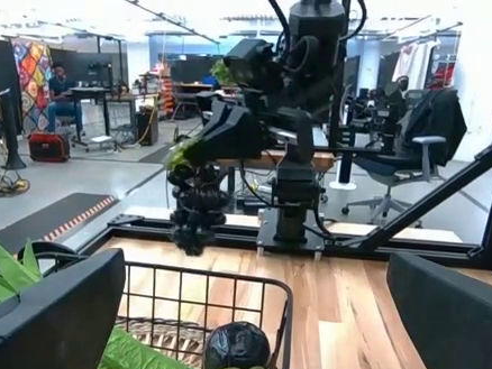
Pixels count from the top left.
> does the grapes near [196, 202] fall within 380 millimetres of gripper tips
Yes.
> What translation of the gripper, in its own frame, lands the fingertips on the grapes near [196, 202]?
48 millimetres to the left, 72 millimetres down, 263 millimetres forward.
